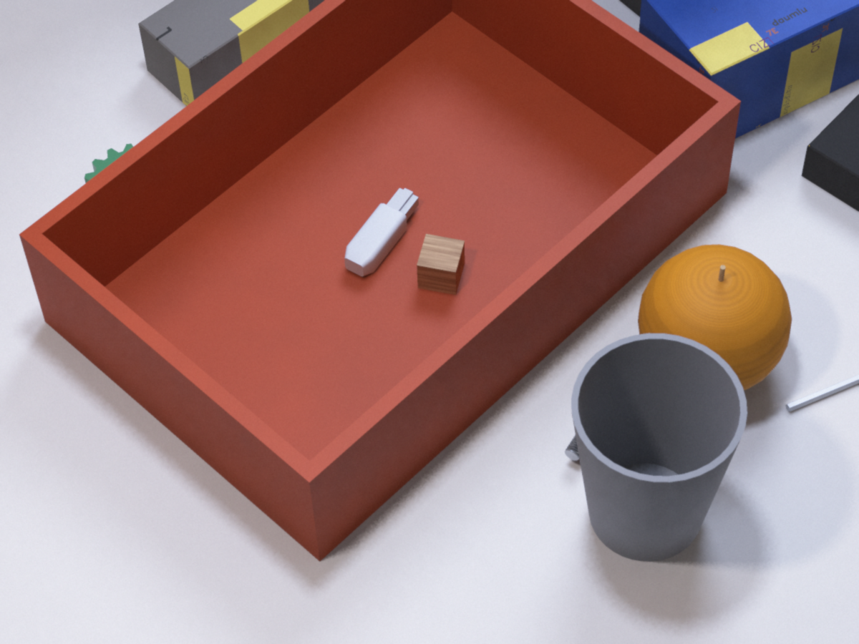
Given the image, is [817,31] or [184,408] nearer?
[184,408]

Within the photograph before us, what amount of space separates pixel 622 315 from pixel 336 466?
19.9cm

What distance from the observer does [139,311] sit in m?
1.101

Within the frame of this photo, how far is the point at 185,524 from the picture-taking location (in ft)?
3.395

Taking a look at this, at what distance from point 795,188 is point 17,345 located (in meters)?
0.412

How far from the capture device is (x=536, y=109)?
1170 mm

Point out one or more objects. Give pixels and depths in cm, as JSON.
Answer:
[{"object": "block", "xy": [440, 264], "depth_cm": 108.9}]

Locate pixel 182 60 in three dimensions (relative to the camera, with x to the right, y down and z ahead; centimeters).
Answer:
(-13.1, -13.8, 114.6)

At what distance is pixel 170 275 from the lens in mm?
1113

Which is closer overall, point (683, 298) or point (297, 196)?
point (683, 298)

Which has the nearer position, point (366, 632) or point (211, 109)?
point (366, 632)

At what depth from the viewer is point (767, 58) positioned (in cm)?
111.5

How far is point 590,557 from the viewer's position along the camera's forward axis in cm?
102.1

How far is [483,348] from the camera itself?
3.341 feet

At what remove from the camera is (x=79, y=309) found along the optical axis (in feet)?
3.430

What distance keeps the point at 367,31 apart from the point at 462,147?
8.0cm

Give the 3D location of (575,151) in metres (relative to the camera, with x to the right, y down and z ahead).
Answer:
(0.078, -0.091, 1.154)

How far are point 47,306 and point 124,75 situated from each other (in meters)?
0.172
